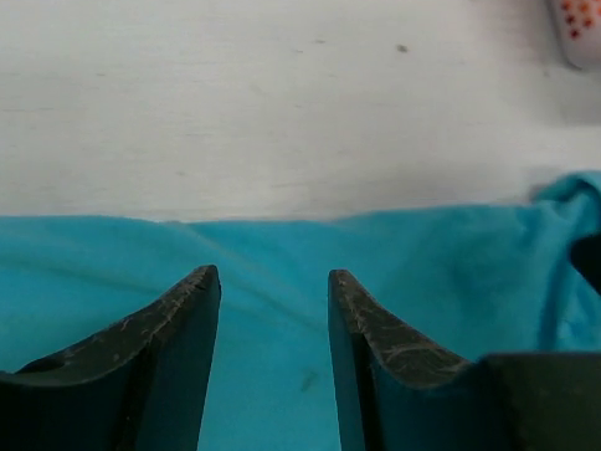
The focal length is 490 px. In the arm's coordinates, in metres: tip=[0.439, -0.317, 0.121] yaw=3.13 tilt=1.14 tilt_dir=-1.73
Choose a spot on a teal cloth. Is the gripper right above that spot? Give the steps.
Teal cloth: at (1, 291)
Spot straight below the gripper: (214, 303)
Offset right in the image ≈ -0.097 m
Offset up in the image ≈ 0.002 m
Image right, in the arm's axes = (cos(yaw), sin(yaw)) = (cos(3.13), sin(3.13)) = (-1.000, 0.012)
Image up, in the arm's axes = (-sin(yaw), cos(yaw)) = (-0.012, -1.000)
Move = offset right × image right + offset up × image up = -0.097 × (-1.000, 0.012) + 0.002 × (-0.012, -1.000) = (0.097, -0.003) m
Target = tip + move = (0.439, -0.317) + (0.097, -0.003) = (0.536, -0.320) m
Distance to move = √(0.097² + (-0.003)²) = 0.097 m
Lined up (within 0.02 m)? 0.097 ≥ 0.02, so no
